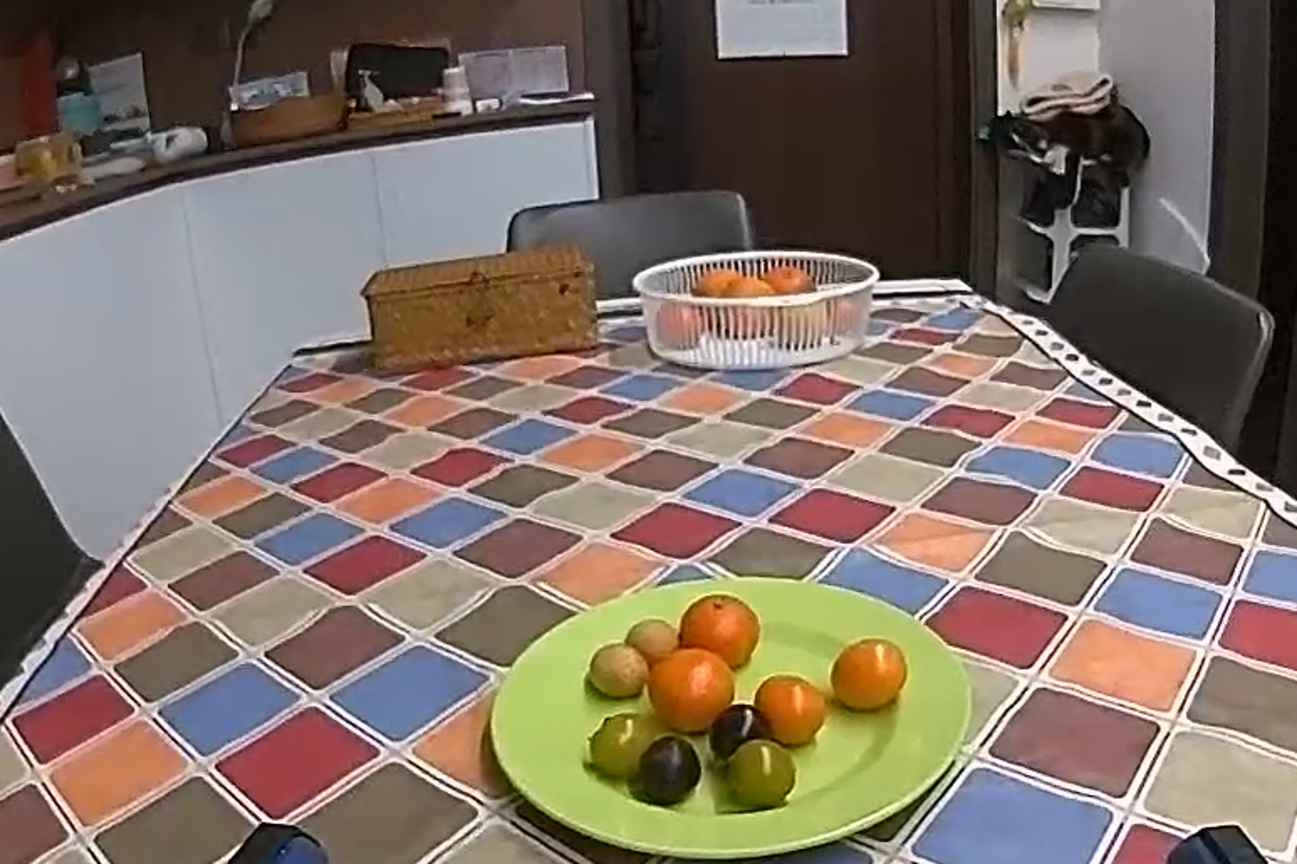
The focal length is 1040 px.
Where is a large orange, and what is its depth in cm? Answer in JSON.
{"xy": [688, 687], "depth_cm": 46.7}
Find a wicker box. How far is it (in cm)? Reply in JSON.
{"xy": [510, 299], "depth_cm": 109.3}
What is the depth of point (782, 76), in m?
2.448
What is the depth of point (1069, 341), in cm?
107.0
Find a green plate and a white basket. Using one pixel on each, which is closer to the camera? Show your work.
Green plate: at (864, 769), depth ≈ 44.1 cm
White basket: at (828, 322), depth ≈ 102.5 cm
Comparison: 44.1 < 102.5
Answer: green plate
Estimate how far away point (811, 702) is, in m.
0.460
